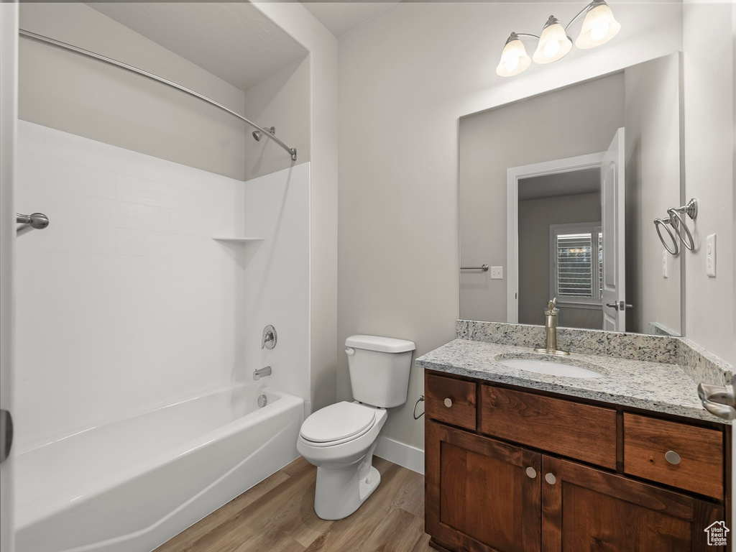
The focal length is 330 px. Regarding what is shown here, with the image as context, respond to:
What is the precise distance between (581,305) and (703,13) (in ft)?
3.48

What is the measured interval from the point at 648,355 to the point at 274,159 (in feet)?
7.63

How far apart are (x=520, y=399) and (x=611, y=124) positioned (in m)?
1.21

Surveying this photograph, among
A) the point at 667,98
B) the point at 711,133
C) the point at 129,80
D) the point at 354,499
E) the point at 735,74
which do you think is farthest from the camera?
the point at 129,80

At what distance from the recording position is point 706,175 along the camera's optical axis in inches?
41.3

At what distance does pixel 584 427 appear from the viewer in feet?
3.33

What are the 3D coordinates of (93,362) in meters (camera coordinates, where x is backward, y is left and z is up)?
(-1.79, 1.48, -0.47)

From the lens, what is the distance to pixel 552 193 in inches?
60.9

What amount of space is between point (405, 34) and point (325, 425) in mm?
2234

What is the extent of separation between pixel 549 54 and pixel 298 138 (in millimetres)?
1436

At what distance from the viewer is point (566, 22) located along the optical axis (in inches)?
58.5

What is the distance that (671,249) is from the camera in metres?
1.25

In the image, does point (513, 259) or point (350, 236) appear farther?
point (350, 236)

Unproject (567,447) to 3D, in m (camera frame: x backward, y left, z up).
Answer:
(-1.04, -0.63, -0.54)

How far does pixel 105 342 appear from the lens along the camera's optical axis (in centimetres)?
183

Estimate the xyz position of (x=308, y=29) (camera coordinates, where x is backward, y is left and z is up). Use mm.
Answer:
(-2080, 371, 1541)

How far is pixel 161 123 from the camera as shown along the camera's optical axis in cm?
211

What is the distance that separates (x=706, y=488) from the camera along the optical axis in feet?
2.78

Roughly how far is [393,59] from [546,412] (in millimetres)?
2046

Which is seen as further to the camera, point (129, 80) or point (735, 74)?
point (129, 80)

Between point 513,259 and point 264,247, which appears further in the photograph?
point 264,247

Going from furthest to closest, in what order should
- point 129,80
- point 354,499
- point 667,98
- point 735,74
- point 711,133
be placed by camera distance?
1. point 129,80
2. point 354,499
3. point 667,98
4. point 711,133
5. point 735,74

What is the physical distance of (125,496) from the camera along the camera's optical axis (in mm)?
1283
